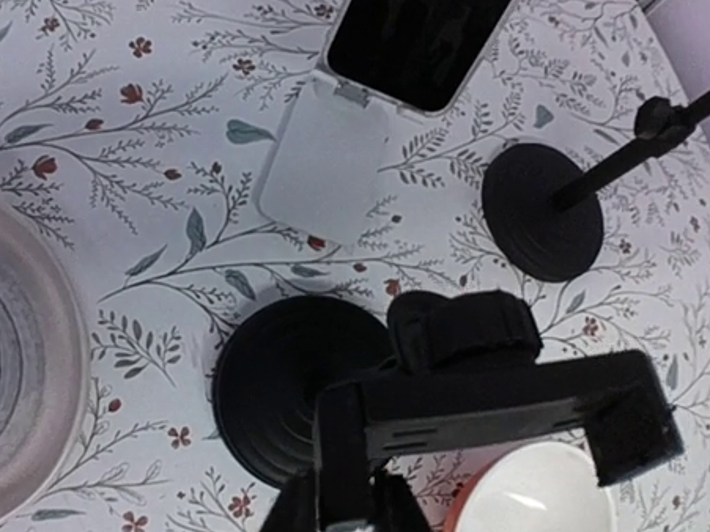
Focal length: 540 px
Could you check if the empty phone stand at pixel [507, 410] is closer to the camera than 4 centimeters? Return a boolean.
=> False
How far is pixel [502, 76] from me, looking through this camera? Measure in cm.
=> 43.3 centimeters.
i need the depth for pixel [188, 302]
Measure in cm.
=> 29.0 centimeters.
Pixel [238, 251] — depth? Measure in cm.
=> 30.9 centimeters.
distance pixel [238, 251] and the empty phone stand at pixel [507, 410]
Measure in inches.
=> 9.4 inches.
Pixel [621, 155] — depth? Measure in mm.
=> 307 millimeters.
